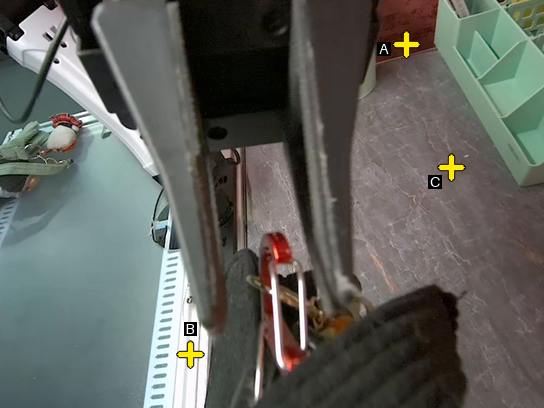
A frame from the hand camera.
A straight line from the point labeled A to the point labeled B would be 65.6 cm long.
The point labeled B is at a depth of 45.6 cm.
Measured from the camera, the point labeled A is 68.8 cm away.
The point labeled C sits 49.7 cm from the camera.
